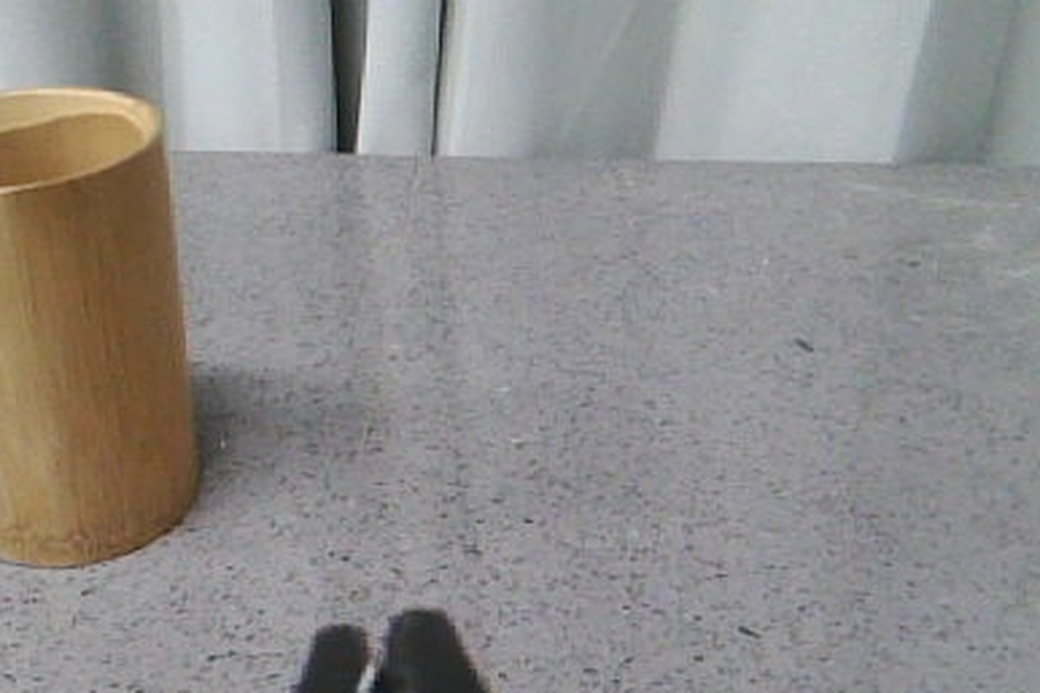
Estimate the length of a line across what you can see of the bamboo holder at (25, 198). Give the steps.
Actual size ~ 14.7 cm
Edges: (11, 93), (75, 563)
Size in the image = sqrt((75 - 11)**2 + (563 - 93)**2) = 474 px
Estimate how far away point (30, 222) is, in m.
0.35
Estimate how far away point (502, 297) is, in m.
0.56
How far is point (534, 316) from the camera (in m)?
0.55
